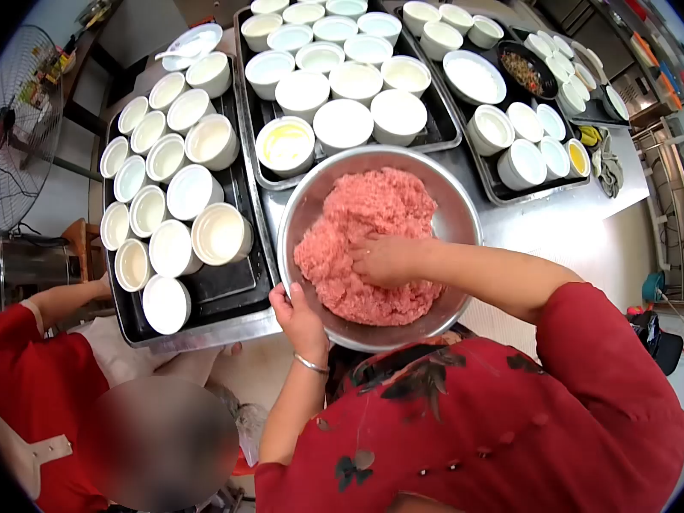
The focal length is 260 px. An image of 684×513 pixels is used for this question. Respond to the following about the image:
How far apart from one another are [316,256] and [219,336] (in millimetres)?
248

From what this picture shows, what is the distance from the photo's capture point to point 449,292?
42.4cm

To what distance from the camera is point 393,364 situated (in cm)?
31.6

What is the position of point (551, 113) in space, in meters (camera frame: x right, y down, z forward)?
(0.509, -0.353, 0.417)

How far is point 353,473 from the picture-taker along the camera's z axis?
0.153 m

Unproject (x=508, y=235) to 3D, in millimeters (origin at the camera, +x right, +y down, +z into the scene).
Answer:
(357, -45, 485)

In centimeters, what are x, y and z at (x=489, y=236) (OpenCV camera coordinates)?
(30.3, -4.2, 48.3)

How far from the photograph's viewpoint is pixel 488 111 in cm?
40.8

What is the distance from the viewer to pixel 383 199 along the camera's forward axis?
1.330ft

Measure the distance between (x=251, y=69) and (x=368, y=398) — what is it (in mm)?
567

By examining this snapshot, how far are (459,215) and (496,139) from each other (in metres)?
0.187

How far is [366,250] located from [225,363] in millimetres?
1328

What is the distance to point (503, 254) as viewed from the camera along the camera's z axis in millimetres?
251

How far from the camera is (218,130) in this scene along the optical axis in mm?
397

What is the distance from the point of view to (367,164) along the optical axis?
438 millimetres

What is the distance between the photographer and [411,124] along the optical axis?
15.54 inches

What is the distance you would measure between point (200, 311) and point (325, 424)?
0.347 metres
